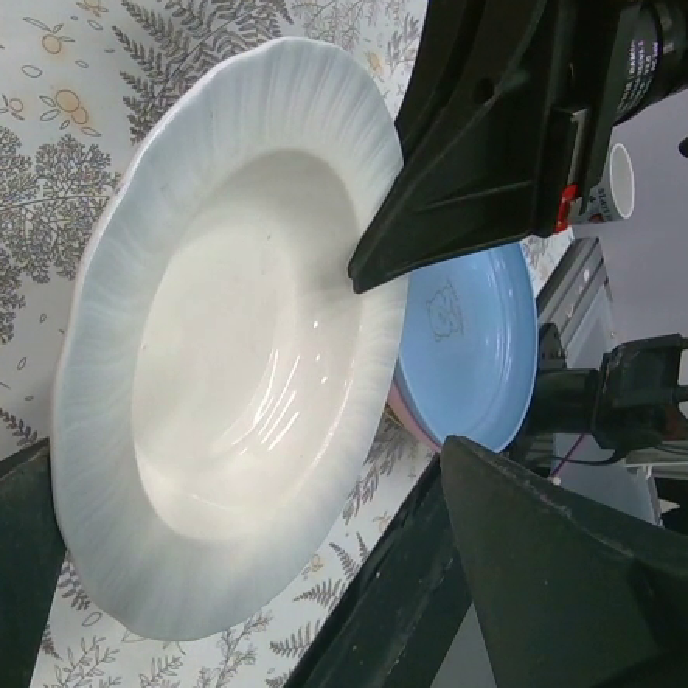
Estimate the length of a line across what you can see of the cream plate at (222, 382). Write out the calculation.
True size ≈ 15.9 cm
Opposite edges: (169, 639), (295, 39)
Size in the image = √((295 − 169)² + (639 − 39)²) = 613 px
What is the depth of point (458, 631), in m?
0.497
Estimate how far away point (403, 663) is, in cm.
44.0
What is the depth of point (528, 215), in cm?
24.0
